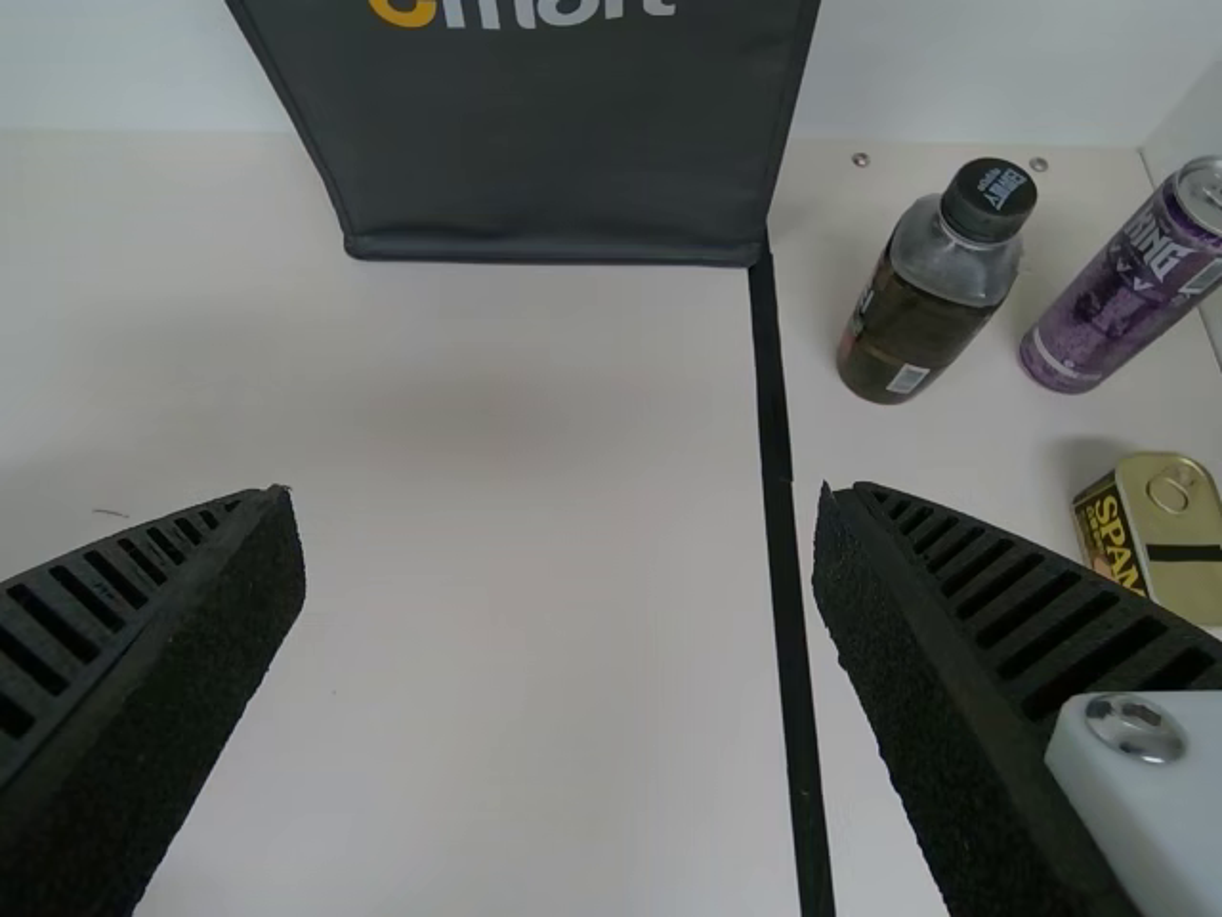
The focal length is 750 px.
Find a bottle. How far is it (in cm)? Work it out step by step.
Location: (948, 266)
Edges: (882, 253), (995, 309)
Apparent span = sqrt((995 - 882)**2 + (309 - 253)**2) = 126 px
Physical span ~ 6.5 cm
Distance from the camera = focal length * physical span / apparent span = 750 * 6.5 / 126 = 38.7 cm
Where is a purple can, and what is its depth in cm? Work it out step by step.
Location: (1159, 266)
Edges: (1106, 246), (1179, 319)
Apparent span = sqrt((1179 - 1106)**2 + (319 - 246)**2) = 103 px
Physical span ~ 5.7 cm
Distance from the camera = focal length * physical span / apparent span = 750 * 5.7 / 103 = 41.5 cm
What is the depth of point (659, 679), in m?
0.421
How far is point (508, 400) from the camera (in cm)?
49.4
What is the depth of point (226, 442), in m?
0.479
